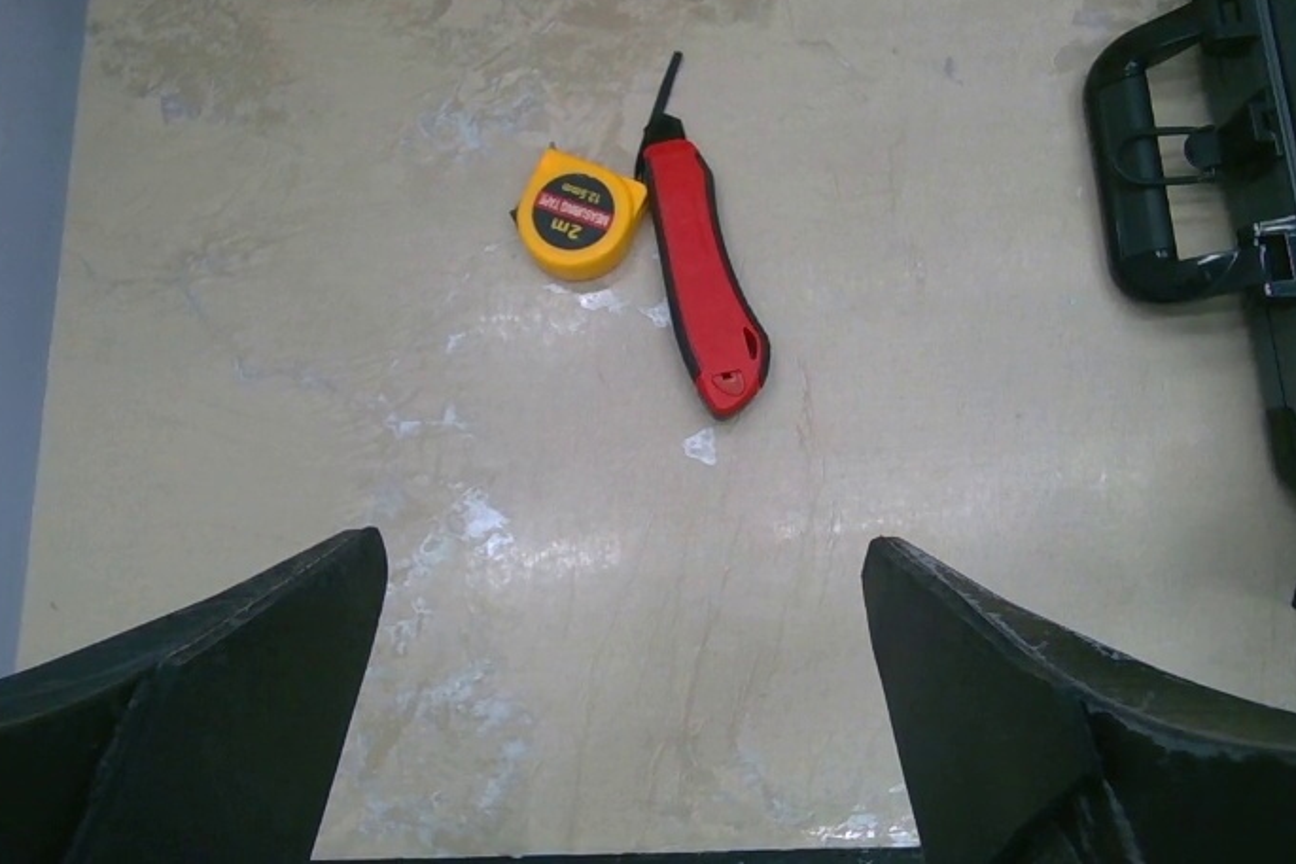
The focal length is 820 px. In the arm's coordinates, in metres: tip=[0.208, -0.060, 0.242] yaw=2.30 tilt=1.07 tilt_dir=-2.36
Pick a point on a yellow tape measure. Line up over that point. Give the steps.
Yellow tape measure: pixel (577, 212)
Going straight down, the gripper lands at: (689, 580)
Gap right in the image: about -0.052 m
Gap up in the image: about 0.173 m
Image right, in the arm's axes = (cos(yaw), sin(yaw)) = (cos(2.30), sin(2.30)) = (-0.666, 0.746)
Image up, in the arm's axes = (-sin(yaw), cos(yaw)) = (-0.746, -0.666)
Move = gap right * image right + gap up * image up = -0.052 * (-0.666, 0.746) + 0.173 * (-0.746, -0.666) = (-0.094, -0.154) m
New position = tip + move = (0.208, -0.060) + (-0.094, -0.154) = (0.114, -0.214) m
Distance to move = sqrt((-0.094)^2 + (-0.154)^2) = 0.180 m
Lined up already (within 0.02 m)? 0.180 >= 0.02, so no
